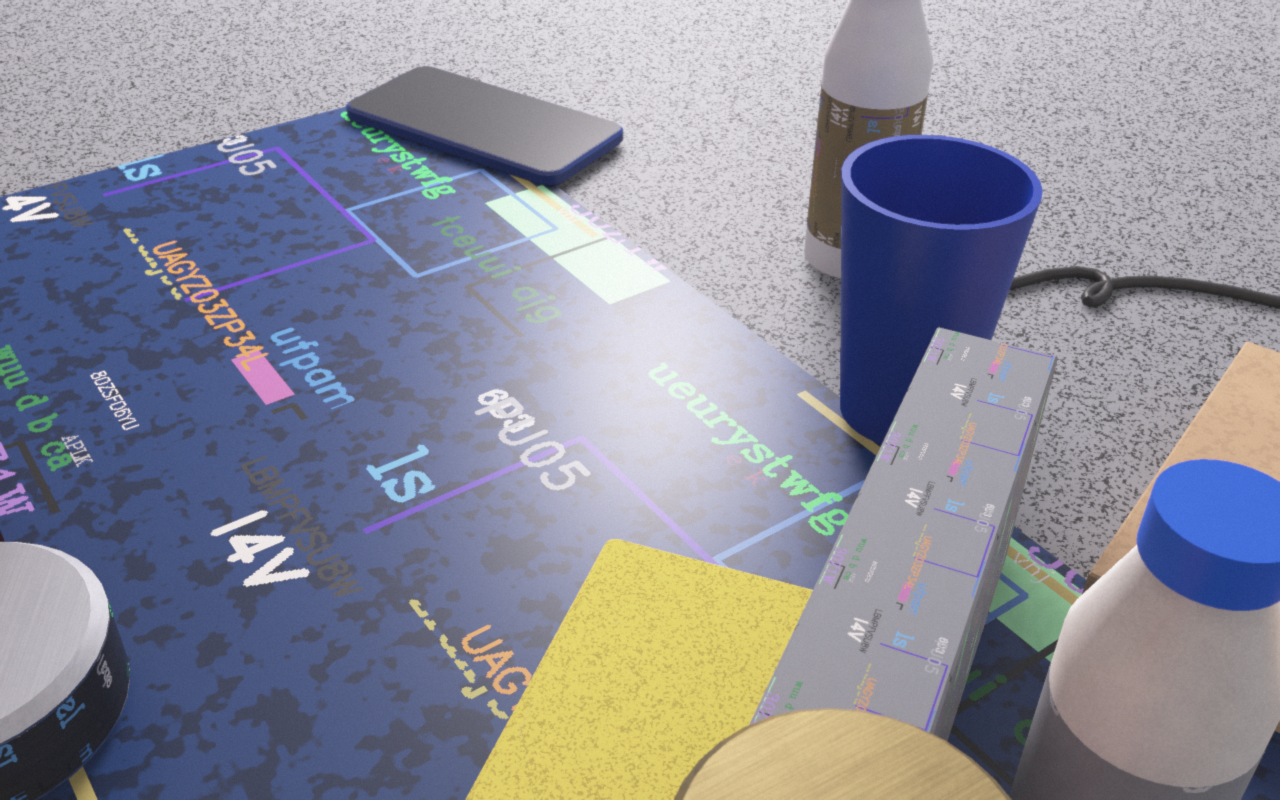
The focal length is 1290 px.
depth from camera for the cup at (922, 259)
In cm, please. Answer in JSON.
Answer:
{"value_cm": 42.8}
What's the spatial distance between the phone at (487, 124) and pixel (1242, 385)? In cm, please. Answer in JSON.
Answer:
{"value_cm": 39.3}
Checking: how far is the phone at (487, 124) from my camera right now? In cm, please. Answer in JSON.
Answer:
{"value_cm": 68.2}
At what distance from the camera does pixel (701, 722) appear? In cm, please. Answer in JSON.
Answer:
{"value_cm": 34.7}
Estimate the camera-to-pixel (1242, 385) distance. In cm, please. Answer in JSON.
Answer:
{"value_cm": 47.6}
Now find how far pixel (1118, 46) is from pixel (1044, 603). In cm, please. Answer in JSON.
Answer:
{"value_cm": 50.5}
